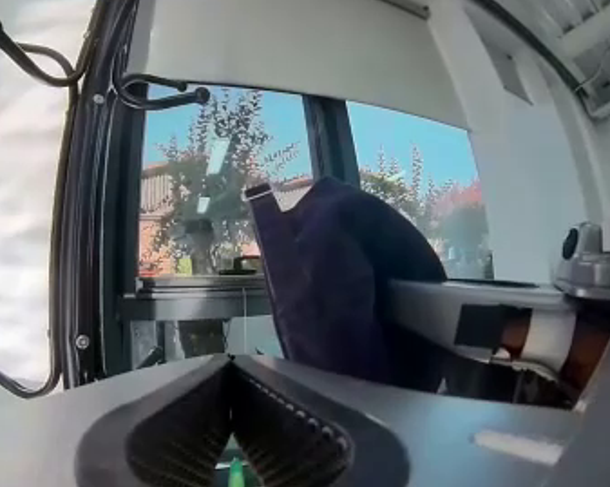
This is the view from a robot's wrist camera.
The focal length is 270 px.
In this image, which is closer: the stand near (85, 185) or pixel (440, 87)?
The stand near (85, 185).
